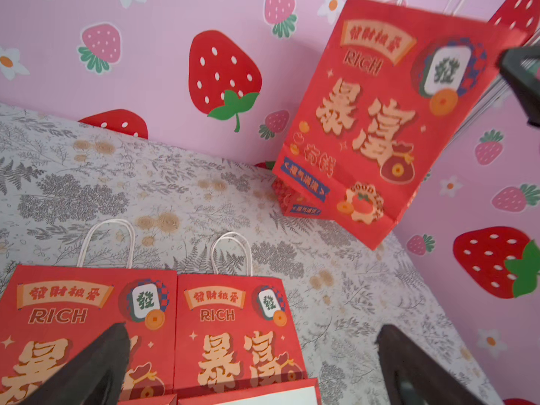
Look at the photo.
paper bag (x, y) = <376, 114>
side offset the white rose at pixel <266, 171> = white rose not visible
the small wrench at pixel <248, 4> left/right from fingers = not in this picture
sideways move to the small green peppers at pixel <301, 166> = not in frame
